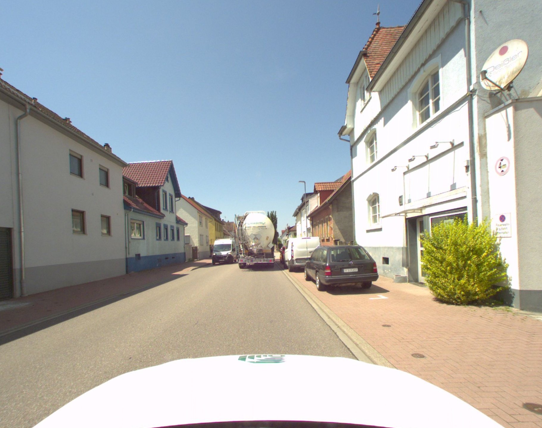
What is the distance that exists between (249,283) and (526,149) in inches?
368

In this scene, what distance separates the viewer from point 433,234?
7.01m

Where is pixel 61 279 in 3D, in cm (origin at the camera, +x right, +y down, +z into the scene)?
(-896, 277, 1170)

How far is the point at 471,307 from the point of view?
20.4ft

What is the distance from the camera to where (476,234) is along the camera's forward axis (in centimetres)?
656

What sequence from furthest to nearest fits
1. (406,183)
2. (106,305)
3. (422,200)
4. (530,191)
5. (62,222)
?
1. (62,222)
2. (406,183)
3. (422,200)
4. (106,305)
5. (530,191)

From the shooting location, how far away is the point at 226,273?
1672 centimetres

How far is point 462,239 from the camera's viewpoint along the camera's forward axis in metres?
6.59

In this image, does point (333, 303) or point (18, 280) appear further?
point (18, 280)

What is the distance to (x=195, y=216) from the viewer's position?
3976 centimetres

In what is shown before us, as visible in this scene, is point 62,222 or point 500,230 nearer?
point 500,230

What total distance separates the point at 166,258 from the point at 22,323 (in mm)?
20277

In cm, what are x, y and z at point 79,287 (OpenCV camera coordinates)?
(-811, 308, 1158)

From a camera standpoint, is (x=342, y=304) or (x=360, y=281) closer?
(x=342, y=304)

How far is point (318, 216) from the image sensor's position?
27.3 metres

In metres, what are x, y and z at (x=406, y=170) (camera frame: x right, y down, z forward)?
(4.65, -1.43, 10.39)

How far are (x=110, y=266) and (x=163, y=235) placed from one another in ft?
30.4

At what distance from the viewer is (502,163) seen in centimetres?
654

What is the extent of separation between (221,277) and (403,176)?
9372 mm

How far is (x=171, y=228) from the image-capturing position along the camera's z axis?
2749 centimetres

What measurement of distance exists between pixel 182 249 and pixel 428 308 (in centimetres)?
2777

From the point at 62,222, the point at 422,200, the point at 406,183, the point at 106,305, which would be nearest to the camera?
the point at 106,305

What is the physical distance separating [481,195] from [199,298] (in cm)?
770
